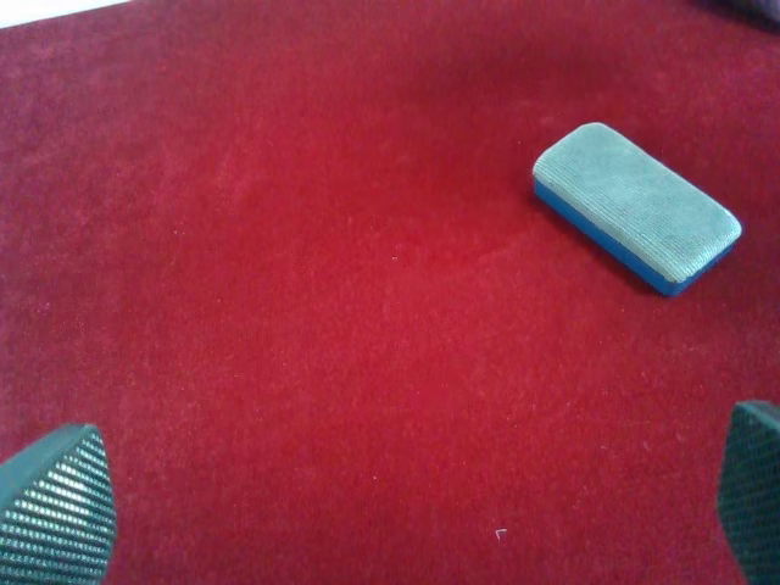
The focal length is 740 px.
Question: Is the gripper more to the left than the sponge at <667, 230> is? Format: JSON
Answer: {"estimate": true}

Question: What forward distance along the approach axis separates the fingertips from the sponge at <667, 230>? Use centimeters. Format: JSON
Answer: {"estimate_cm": 27.6}

